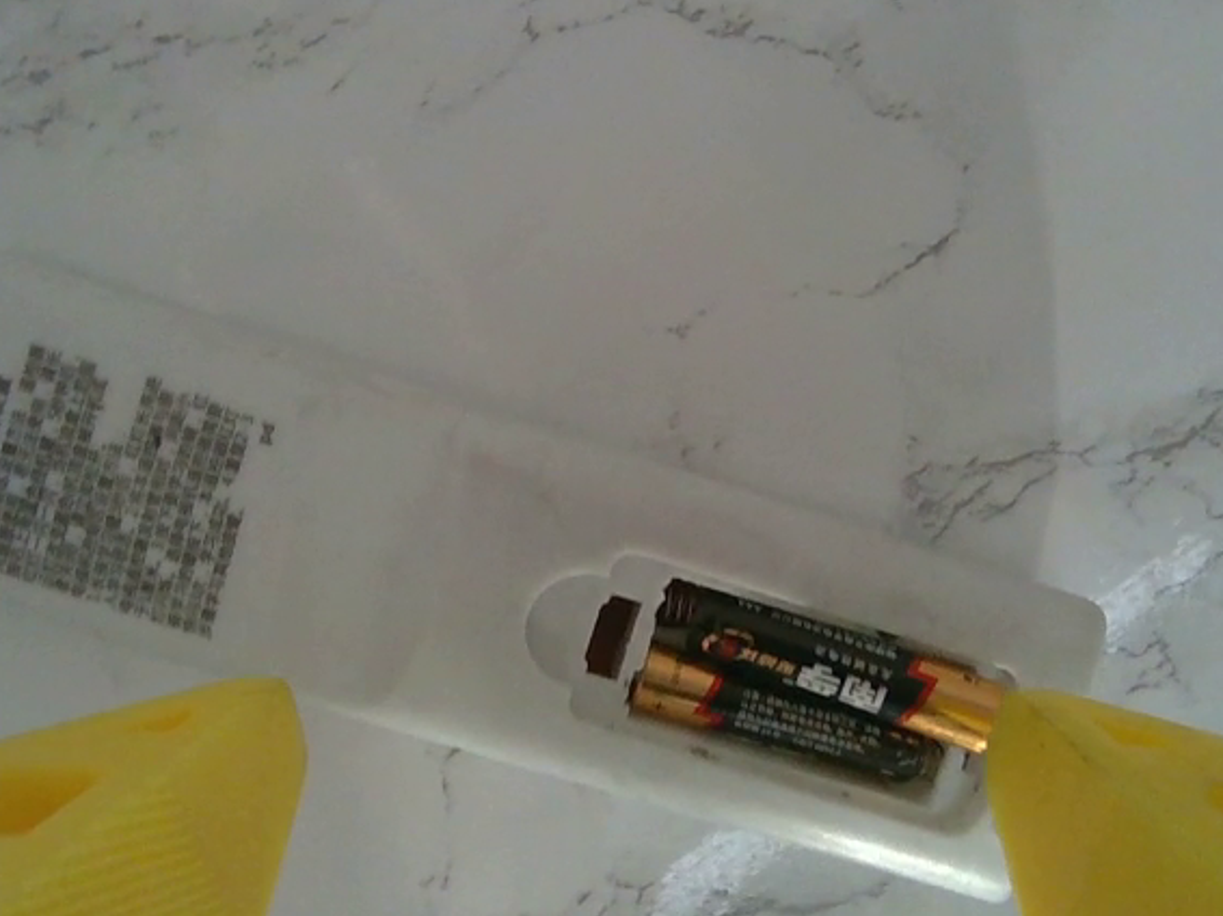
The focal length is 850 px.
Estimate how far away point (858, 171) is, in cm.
13.4
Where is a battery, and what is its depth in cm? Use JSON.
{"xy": [763, 644], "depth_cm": 11.7}
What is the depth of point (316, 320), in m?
0.132
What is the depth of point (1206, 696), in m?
0.143
